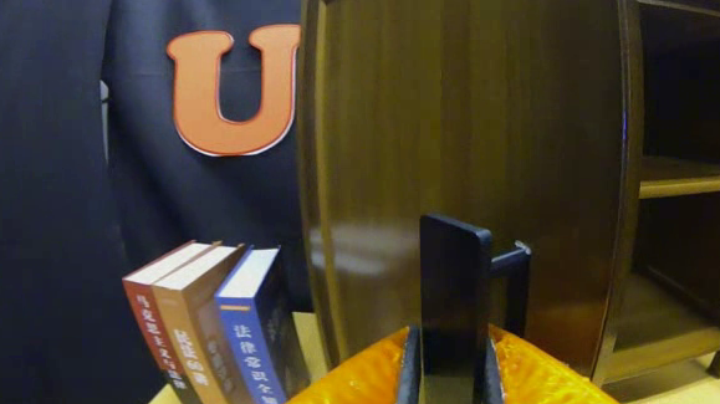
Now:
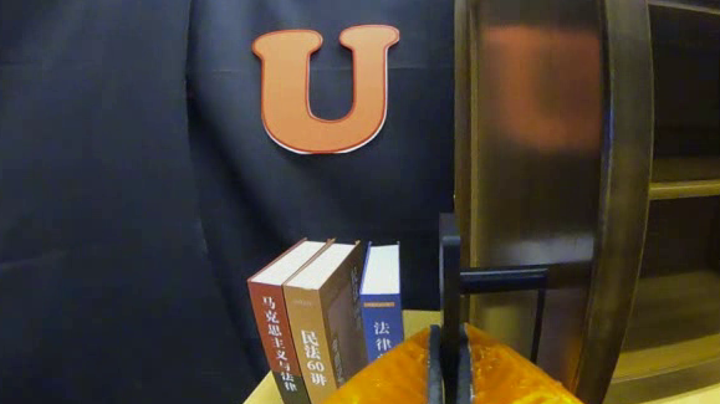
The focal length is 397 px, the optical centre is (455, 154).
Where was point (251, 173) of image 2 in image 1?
[166, 175]
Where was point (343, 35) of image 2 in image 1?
[253, 36]
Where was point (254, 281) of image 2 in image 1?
[129, 280]
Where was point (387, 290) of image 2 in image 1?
[243, 293]
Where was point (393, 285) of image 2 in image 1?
[251, 288]
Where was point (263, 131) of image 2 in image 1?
[175, 133]
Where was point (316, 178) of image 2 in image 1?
[225, 180]
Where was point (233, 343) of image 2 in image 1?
hidden
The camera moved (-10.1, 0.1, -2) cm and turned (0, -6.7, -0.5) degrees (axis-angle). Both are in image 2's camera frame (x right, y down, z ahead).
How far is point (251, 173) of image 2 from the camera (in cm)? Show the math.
In image 1: (166, 175)
Lens distortion: too large to triangulate
Estimated depth ≈ 79.6 cm
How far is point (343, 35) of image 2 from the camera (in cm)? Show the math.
In image 1: (253, 36)
Lens distortion: too large to triangulate
Estimated depth ≈ 80.1 cm
